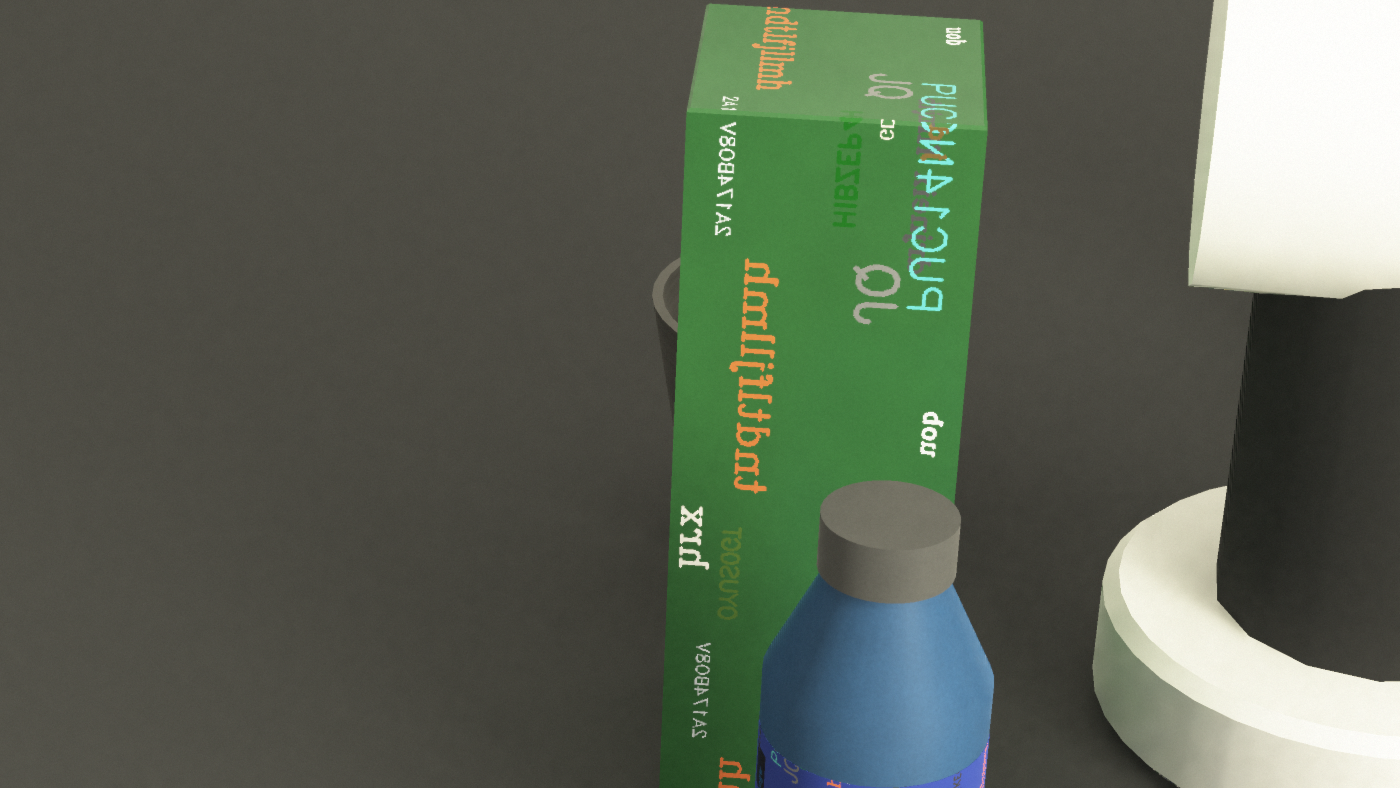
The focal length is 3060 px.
Input: Checking: how far is the box at (807, 325) from the bottle at (878, 655)? I need it in centimeters.
Output: about 9.3 cm
Input: What's the spatial distance between the point at (843, 380) and the point at (709, 168)? I need it in centimeters.
Output: about 6.1 cm
Input: Which of the point at (668, 9) and the bottle at (878, 655) is the camera farther from?
Output: the point at (668, 9)
Input: distance from camera to the box at (807, 325)? I need it in centimeters.
Output: about 70.4 cm
Input: Which of the point at (1230, 202) and the point at (447, 338) is at the front, depth-wise?
Output: the point at (1230, 202)
Input: Which is closer to the camera if you compare the point at (744, 511) and the point at (671, 291)?
Output: the point at (744, 511)
